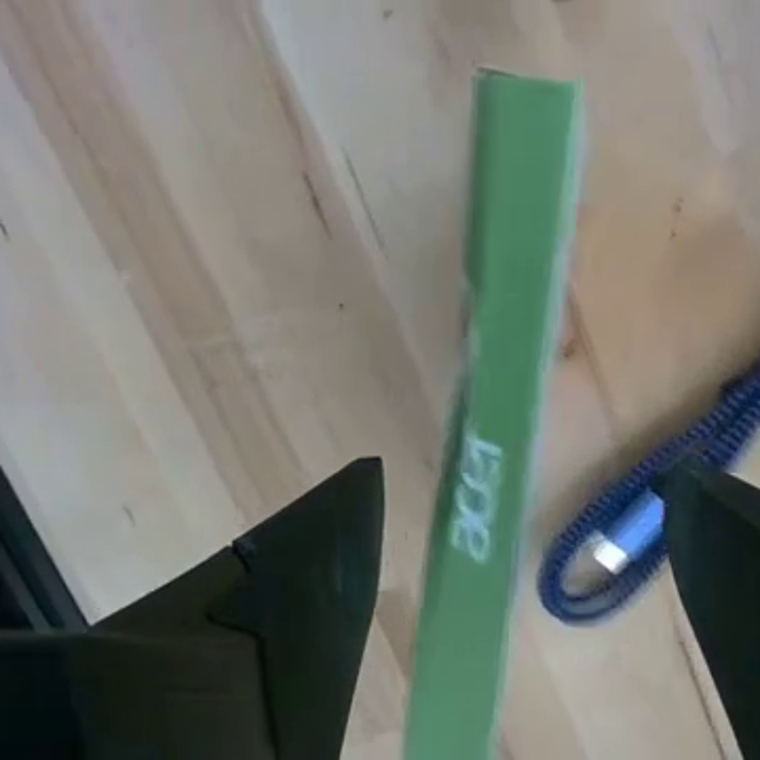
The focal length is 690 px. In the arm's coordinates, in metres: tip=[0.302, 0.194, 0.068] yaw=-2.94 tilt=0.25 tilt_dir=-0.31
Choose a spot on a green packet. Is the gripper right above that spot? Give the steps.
Green packet: pixel (528, 108)
Where the gripper would land: (536, 495)
Offset right in the picture ≈ -0.002 m
Offset up in the picture ≈ 0.056 m
Picture right, in the arm's axes = (cos(yaw), sin(yaw)) = (cos(-2.94), sin(-2.94)) = (-0.980, -0.200)
Picture up, in the arm's axes = (-sin(yaw), cos(yaw)) = (0.200, -0.980)
Move = offset right × picture right + offset up × picture up = -0.002 × (-0.980, -0.200) + 0.056 × (0.200, -0.980) = (0.013, -0.054) m
Goal = tip + move = (0.302, 0.194) + (0.013, -0.054) = (0.315, 0.140) m
Distance to move = √(0.013² + (-0.054)²) = 0.056 m
Lined up (within 0.02 m)? 0.056 ≥ 0.02, so no
